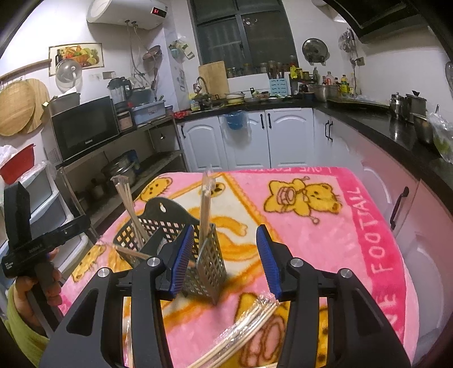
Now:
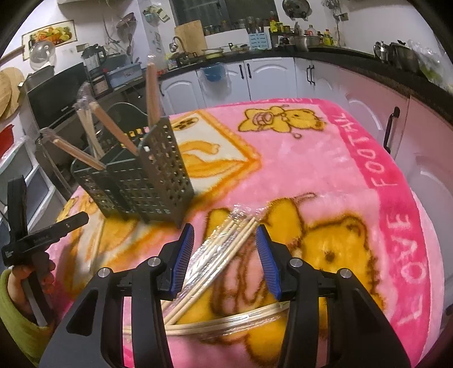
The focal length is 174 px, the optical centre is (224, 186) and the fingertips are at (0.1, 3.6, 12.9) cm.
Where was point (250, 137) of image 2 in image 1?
[274, 220]
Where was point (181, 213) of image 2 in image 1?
[217, 293]
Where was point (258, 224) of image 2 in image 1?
[278, 307]
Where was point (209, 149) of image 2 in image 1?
[238, 229]
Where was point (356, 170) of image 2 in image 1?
[360, 257]
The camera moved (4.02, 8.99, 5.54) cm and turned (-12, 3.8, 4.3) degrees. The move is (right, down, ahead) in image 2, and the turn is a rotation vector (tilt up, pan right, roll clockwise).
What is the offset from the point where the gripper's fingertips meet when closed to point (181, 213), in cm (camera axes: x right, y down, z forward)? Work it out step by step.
Match in image 1: (217, 293)
Lens distortion: too large to triangulate
Estimated depth ≈ 22.6 cm
Right of the camera ≈ -5.8 cm
Down from the camera ≈ 3.6 cm
From the fingertips = (right, down, depth) - fingertips = (-5.8, 3.6, 22.6) - (0.1, 3.6, 12.9) = (-5.9, 0.0, 9.7) cm
Would closing now pinch that exact spot? no
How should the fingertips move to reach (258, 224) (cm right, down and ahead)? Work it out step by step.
Match in image 1: (278, 307)
Lens distortion: too large to triangulate
Estimated depth ≈ 19.7 cm
Right of the camera ≈ 3.9 cm
Down from the camera ≈ 4.5 cm
From the fingertips = (right, down, depth) - fingertips = (3.9, 4.5, 19.7) - (0.1, 3.6, 12.9) = (3.8, 0.9, 6.8) cm
Would closing now pinch that exact spot? no
